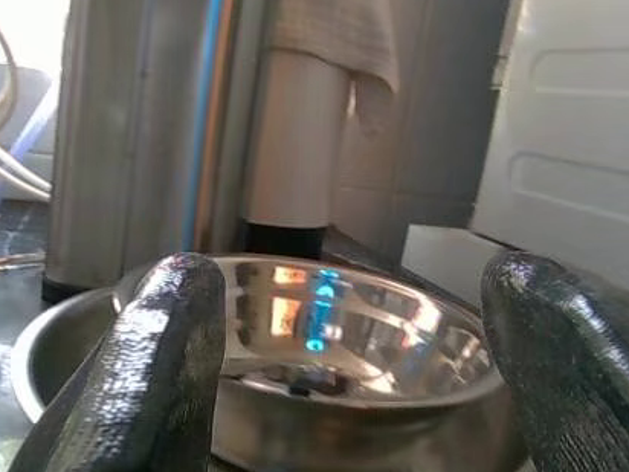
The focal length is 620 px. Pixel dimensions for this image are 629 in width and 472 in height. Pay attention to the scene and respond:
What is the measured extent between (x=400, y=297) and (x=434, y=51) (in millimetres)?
498

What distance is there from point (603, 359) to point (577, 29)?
482 mm

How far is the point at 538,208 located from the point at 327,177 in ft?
0.573

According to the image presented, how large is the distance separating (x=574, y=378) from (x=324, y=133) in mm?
443

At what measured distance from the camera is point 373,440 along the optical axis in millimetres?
188

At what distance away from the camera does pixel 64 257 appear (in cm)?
33.8

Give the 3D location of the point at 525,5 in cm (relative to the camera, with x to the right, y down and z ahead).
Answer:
(18.3, -20.0, 52.9)

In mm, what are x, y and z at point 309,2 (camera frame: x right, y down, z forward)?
(-5, -182, 470)

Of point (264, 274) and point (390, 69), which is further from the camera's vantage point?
point (390, 69)

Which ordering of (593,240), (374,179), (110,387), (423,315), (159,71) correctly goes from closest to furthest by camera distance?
(110,387), (423,315), (159,71), (593,240), (374,179)

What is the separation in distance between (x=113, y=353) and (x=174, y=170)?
0.896 feet

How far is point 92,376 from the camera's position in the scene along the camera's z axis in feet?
0.210

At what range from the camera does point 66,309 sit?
0.250 meters

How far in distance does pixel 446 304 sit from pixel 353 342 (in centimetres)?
4.3

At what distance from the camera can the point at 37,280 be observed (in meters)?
0.367

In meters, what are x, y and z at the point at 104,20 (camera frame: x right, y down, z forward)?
(-0.111, -0.114, 0.315)

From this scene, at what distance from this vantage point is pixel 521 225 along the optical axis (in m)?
0.514

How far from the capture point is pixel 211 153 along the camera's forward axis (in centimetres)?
33.3

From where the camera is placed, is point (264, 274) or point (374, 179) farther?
point (374, 179)

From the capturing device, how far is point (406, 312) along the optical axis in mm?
264

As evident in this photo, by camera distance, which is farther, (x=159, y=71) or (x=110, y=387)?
(x=159, y=71)

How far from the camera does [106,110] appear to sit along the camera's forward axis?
1.055 feet

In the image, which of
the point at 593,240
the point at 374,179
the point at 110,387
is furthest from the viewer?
the point at 374,179
